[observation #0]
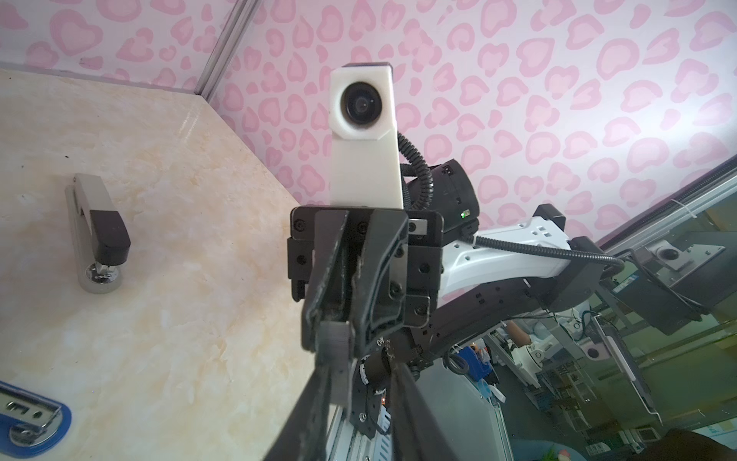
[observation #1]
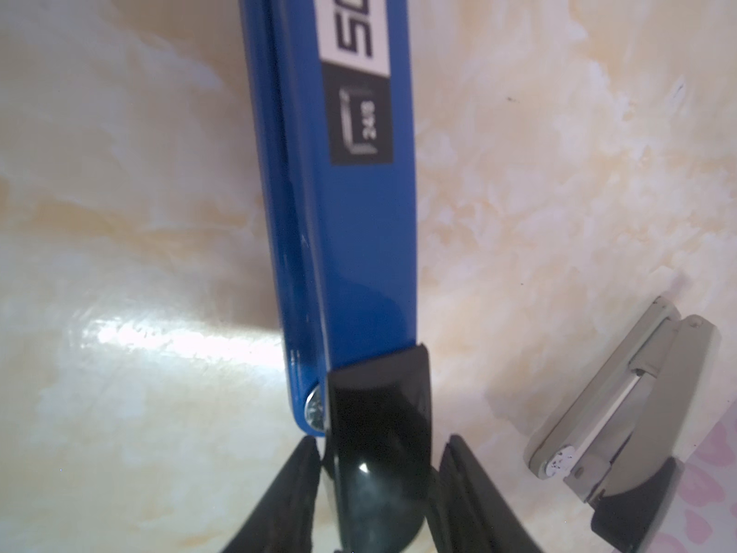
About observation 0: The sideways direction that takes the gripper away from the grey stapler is right.
